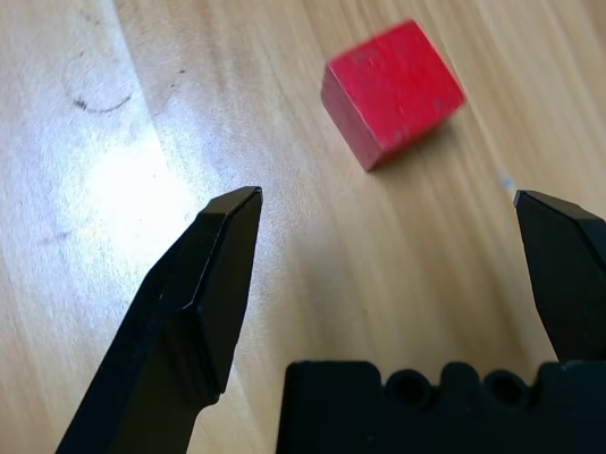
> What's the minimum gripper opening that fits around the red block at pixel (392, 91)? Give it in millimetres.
52 millimetres.
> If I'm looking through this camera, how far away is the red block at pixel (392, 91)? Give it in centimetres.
16.5 centimetres.
